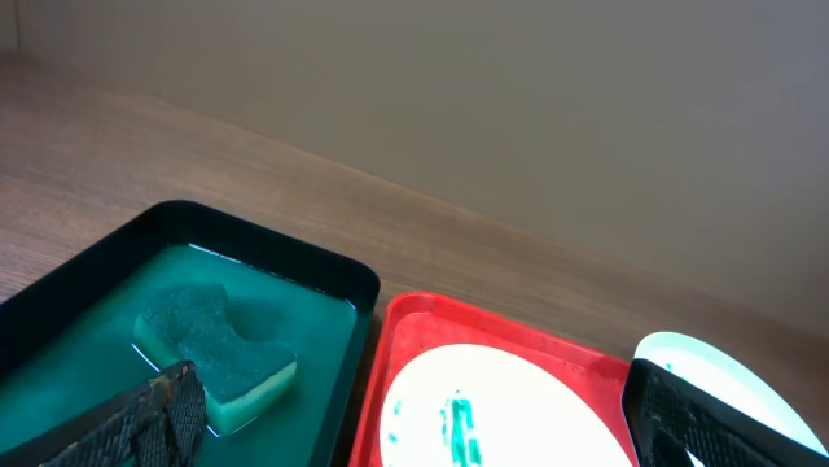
[request] How far does the red tray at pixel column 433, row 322 sit to either side of the jaws? Answer in a sentence.
[reply] For the fingers to line up with the red tray, the hand should shift 15 mm to the right.
[request] How distant is the sponge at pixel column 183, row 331 from the gripper fingertips? Tell me briefly.
[reply] Measured from the fingertips, the sponge is 210 mm away.
[request] Report the distance the red tray lies ahead of the fingertips along the gripper's heading. Answer in a sentence.
[reply] The forward distance from the fingertips along the approach axis to the red tray is 236 mm.
